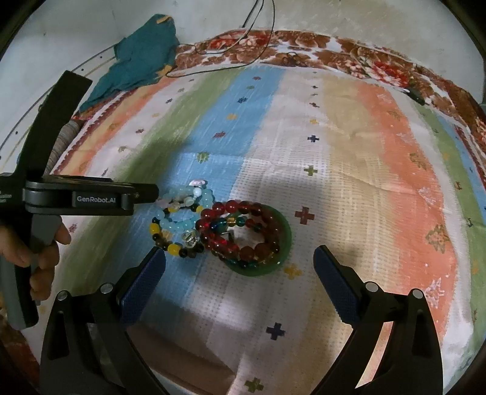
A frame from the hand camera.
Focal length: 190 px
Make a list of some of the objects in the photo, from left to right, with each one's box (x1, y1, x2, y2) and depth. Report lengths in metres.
1. light blue bead bracelet: [155, 185, 214, 234]; 0.212 m
2. red bead bracelet: [195, 200, 282, 268]; 0.178 m
3. green bangle: [224, 205, 292, 277]; 0.161 m

